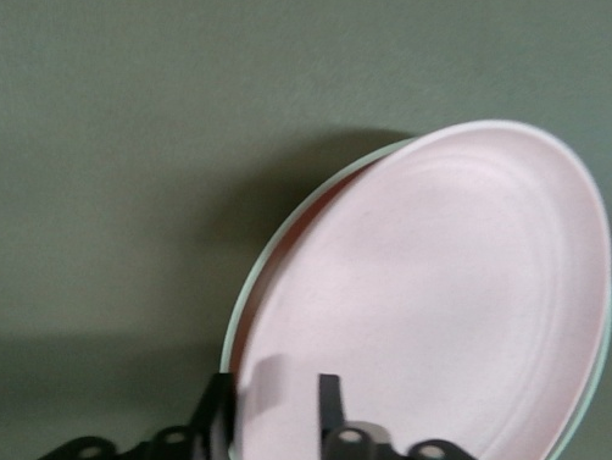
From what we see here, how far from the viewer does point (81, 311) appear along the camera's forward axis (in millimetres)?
175

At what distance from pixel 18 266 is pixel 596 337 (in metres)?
0.247

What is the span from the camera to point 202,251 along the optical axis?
18.6 cm

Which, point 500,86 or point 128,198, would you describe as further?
point 500,86

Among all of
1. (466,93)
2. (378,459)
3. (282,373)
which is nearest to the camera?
(378,459)

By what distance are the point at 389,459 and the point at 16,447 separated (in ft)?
0.484

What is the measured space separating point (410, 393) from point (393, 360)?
0.020 meters

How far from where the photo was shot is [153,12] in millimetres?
165

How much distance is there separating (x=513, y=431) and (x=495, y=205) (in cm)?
11.1

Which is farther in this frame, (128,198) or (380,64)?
(380,64)

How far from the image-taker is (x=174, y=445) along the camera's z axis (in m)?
0.113

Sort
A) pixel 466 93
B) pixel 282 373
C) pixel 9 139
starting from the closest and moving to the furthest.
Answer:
1. pixel 9 139
2. pixel 282 373
3. pixel 466 93

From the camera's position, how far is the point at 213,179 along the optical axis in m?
0.182

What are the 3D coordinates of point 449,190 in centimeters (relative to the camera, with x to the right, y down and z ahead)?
(5.8, -1.6, 19.3)

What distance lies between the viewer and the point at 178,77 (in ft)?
0.563

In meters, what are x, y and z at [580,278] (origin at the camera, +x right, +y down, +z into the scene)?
(0.128, 0.023, 0.219)

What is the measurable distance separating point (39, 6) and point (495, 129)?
166 millimetres

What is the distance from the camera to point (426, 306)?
0.680 ft

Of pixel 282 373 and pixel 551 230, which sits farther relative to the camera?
pixel 551 230

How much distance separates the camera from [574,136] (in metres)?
0.234

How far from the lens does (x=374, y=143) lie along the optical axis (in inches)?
7.90

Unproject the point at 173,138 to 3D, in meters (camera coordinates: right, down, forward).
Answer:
(-0.049, -0.034, 0.175)

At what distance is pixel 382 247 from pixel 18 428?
0.515ft
